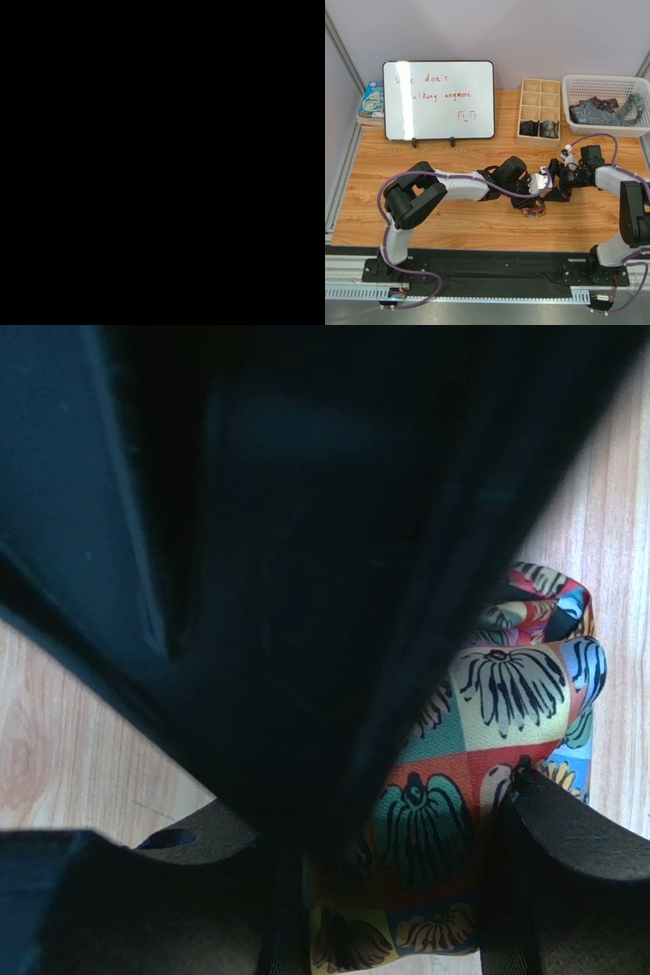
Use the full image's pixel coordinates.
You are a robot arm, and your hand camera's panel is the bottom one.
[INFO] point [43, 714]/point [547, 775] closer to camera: Point [547, 775].
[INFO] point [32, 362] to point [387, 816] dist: 7 centimeters.
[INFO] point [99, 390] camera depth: 4 centimeters.
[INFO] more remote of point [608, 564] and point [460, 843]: Point [608, 564].
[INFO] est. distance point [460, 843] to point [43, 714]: 13 centimeters.
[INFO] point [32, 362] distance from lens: 4 centimeters.
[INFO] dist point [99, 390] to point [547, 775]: 9 centimeters.
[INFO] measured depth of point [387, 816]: 9 centimeters.
